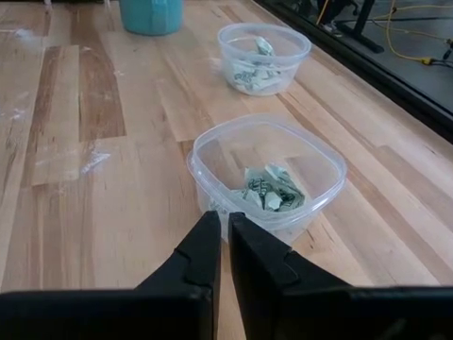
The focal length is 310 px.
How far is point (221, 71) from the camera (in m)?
0.404
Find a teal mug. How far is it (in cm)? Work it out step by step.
Pixel: (152, 17)
Edges: (121, 17), (181, 17)
Apparent span = 181 − 121 = 60 px
True span ≈ 9.5 cm
Depth = focal length × true span ÷ apparent span = 310 × 9.5 ÷ 60 = 49.1 cm
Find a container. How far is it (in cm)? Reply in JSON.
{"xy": [255, 141], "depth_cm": 29.6}
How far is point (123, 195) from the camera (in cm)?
23.6
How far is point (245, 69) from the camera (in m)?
0.334
